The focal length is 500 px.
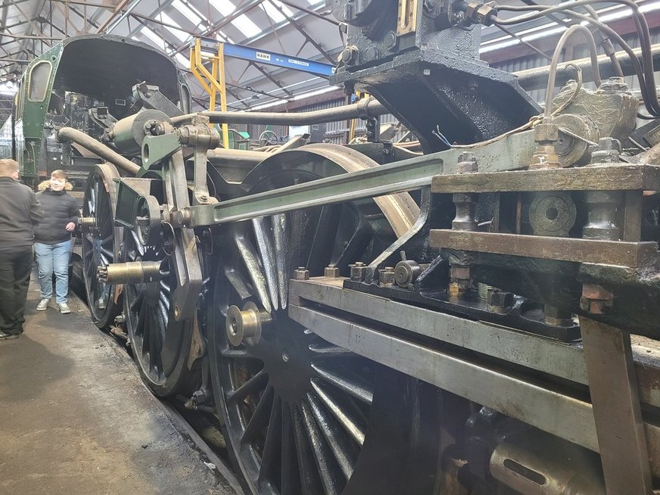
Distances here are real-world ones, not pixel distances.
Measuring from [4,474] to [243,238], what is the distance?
1543mm

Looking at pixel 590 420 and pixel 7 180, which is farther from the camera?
pixel 7 180

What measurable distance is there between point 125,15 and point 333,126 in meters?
5.26

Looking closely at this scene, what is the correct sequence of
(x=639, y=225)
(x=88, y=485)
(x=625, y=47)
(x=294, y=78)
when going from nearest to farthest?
(x=639, y=225) < (x=625, y=47) < (x=88, y=485) < (x=294, y=78)

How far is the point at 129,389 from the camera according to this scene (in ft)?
10.4

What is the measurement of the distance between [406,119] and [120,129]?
6.76 ft

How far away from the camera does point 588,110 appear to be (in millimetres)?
1005

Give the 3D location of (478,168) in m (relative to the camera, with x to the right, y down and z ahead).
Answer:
(0.30, -0.16, 1.00)

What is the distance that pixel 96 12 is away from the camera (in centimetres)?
1379

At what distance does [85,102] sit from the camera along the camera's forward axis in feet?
19.9

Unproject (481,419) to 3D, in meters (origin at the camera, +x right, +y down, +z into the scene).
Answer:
(0.36, 0.41, 1.19)

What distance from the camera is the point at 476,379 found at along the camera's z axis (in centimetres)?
93

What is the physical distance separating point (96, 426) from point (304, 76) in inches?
487

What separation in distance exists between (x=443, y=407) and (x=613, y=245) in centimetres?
71

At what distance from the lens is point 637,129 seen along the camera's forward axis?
1.55 m

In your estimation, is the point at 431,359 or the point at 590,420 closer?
the point at 590,420

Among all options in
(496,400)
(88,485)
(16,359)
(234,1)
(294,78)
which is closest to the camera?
(496,400)

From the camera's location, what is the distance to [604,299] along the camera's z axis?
2.34 ft

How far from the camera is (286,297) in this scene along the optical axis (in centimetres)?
188

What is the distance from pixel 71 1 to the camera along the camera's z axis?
33.1 ft

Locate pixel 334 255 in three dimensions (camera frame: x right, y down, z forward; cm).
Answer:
(1, 3, 178)

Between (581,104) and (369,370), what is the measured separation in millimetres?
996
